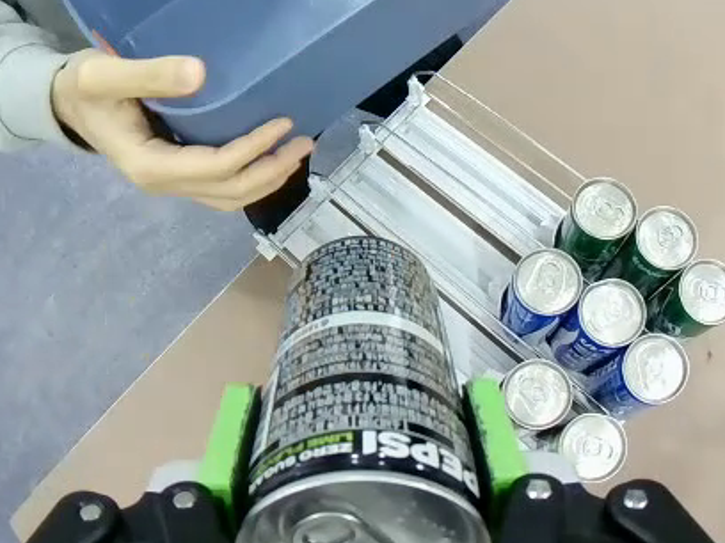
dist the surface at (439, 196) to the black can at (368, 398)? 0.529 meters
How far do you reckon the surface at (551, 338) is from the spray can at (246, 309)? I can't answer that: there isn't a spray can in the photo.
